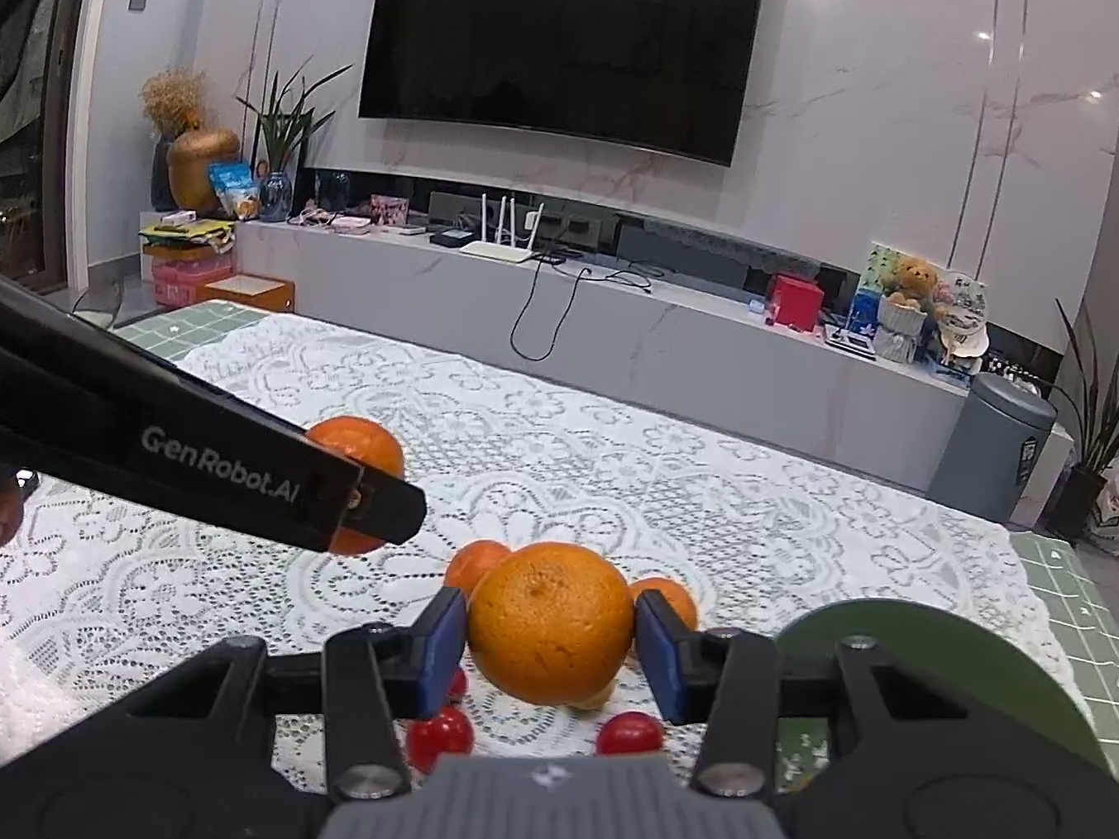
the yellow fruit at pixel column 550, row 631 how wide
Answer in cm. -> 4.0 cm
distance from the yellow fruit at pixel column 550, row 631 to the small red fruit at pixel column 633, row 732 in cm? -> 14.8 cm
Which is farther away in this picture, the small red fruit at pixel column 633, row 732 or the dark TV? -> the dark TV
